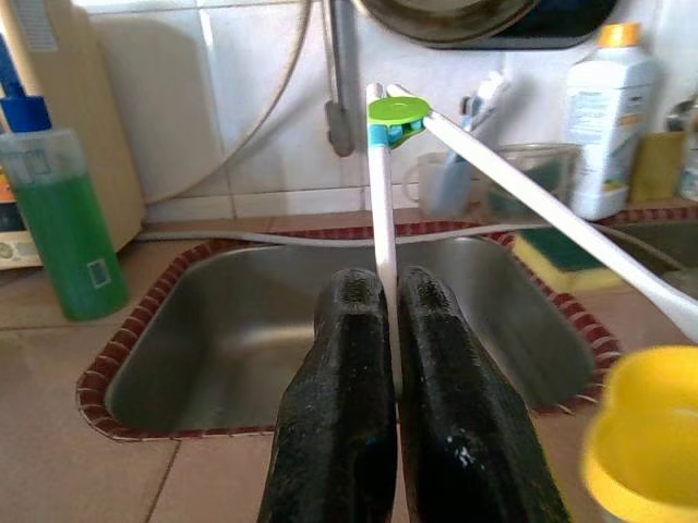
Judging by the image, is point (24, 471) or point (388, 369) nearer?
point (388, 369)

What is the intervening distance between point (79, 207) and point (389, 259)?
0.373m

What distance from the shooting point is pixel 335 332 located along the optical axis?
0.233 ft

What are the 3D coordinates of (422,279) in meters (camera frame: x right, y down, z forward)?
(0.014, 0.004, 0.088)

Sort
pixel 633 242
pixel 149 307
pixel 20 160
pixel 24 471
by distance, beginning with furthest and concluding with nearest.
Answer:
1. pixel 633 242
2. pixel 149 307
3. pixel 20 160
4. pixel 24 471

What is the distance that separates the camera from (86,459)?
0.269 m

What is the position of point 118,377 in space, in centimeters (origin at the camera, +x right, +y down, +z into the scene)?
(-18.9, 9.7, 35.3)

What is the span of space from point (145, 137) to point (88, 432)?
0.420 meters

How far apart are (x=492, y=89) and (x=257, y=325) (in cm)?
42.0

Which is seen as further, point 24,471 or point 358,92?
point 358,92

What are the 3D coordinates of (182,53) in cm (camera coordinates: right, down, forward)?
(-21.4, -25.5, 55.1)

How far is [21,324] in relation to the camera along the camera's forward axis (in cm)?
41.4

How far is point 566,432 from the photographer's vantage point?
0.864 ft

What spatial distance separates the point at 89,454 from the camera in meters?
0.271

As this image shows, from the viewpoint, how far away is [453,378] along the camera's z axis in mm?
63

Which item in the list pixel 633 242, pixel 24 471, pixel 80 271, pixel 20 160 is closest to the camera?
pixel 24 471

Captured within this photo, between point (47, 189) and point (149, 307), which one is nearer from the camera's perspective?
point (47, 189)

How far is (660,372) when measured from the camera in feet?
0.753

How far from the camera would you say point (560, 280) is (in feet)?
1.335

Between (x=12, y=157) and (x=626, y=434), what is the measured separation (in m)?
0.455

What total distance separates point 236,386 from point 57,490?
1.010 feet

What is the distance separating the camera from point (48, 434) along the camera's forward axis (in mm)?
289

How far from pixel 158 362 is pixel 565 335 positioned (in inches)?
14.93
